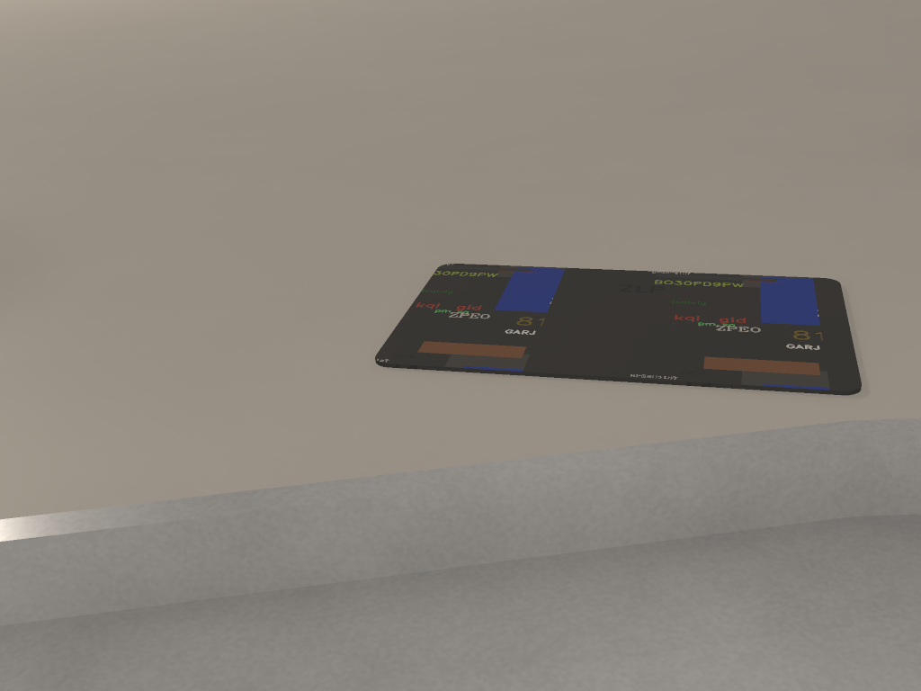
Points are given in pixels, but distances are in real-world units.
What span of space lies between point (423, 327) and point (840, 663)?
115 mm

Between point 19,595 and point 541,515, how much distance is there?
0.210 ft

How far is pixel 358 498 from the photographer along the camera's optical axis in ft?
0.449

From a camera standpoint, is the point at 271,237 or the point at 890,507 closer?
the point at 890,507

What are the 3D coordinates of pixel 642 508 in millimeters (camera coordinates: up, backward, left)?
(-21, -144, -23)

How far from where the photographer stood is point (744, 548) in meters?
0.144

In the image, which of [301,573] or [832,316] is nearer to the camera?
[301,573]

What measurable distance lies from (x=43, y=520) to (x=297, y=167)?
218 mm

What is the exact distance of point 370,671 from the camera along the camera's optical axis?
12.6 centimetres

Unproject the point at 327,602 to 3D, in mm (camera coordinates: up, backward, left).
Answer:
(-31, -137, 16)

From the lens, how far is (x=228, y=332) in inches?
8.85

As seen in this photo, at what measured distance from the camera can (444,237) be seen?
27.3cm

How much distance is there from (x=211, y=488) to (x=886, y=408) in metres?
0.109

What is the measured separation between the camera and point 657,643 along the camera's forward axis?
5.03 inches

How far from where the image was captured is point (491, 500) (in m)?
0.140

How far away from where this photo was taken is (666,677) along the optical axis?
12.3 cm

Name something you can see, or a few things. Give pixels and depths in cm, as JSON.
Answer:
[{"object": "card", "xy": [630, 327], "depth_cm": 21.6}]

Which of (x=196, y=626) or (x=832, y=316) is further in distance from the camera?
(x=832, y=316)
